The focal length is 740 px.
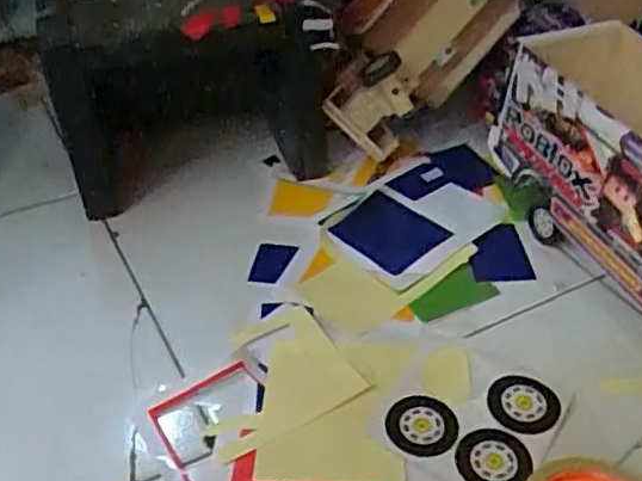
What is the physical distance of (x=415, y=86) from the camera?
0.866m

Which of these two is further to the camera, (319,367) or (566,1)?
(566,1)

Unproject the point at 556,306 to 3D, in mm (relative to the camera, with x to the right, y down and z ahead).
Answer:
(226, 63, 716)

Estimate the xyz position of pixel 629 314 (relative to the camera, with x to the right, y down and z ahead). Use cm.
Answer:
(28.5, 6.8, 69.0)

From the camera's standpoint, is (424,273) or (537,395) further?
(424,273)

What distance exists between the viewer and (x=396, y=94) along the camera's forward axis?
2.819 feet

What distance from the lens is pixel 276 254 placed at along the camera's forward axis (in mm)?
770

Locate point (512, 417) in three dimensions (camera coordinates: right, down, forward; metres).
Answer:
(0.157, 0.144, 0.610)

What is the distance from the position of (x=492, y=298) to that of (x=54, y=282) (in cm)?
42.3

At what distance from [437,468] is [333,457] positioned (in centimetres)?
8.0

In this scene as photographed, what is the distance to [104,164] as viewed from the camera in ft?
3.680

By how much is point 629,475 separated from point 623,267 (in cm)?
18.9

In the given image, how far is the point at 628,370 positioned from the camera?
640 mm

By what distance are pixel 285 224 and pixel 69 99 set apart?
37.4 cm

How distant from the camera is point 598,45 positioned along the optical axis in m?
0.765

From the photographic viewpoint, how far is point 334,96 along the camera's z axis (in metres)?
0.822

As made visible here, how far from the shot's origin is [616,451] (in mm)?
580

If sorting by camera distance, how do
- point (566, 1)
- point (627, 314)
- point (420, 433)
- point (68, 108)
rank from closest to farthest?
point (420, 433), point (627, 314), point (566, 1), point (68, 108)

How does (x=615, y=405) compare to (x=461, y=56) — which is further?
(x=461, y=56)

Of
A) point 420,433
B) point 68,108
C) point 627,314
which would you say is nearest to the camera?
point 420,433

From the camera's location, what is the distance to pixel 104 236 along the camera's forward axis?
2.561 ft

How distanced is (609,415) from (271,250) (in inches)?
14.10

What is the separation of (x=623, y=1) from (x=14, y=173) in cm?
78.6
